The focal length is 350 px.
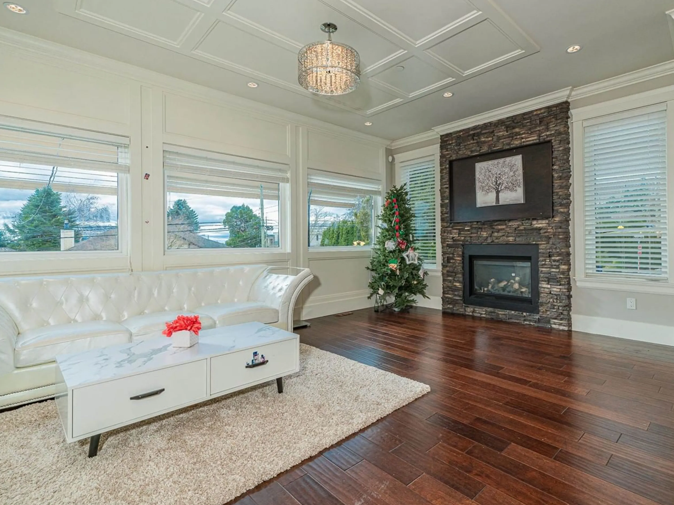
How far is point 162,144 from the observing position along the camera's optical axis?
12.6ft

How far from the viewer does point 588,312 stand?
14.3ft

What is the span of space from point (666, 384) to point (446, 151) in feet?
12.8

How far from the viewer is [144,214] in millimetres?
3775

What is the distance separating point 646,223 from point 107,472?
5.15 meters

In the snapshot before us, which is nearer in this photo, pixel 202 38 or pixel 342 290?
pixel 202 38

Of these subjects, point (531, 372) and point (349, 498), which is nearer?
point (349, 498)

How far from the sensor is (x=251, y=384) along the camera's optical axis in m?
2.36

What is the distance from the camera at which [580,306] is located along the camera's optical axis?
14.5 ft

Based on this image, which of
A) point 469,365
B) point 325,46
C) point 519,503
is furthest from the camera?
point 469,365

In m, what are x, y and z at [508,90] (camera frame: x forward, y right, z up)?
(4.20, 2.11, 1.99)

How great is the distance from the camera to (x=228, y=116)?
14.2 feet

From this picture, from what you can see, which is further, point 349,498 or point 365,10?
point 365,10

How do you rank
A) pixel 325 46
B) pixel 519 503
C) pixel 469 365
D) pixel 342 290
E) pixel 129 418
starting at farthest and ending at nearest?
pixel 342 290, pixel 469 365, pixel 325 46, pixel 129 418, pixel 519 503

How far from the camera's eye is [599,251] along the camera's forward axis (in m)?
4.22

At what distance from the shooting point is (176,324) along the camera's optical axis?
7.67ft

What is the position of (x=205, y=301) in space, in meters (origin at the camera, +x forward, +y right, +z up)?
(3.85, -1.41, -0.52)

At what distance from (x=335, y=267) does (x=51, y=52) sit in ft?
13.5

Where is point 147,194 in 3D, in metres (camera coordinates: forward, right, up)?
(3.79, -2.04, 0.63)

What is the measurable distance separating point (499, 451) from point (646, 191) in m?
3.62

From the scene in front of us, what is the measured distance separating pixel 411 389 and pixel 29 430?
2432 mm

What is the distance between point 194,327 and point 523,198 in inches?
172

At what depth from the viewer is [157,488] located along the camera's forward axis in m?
1.64
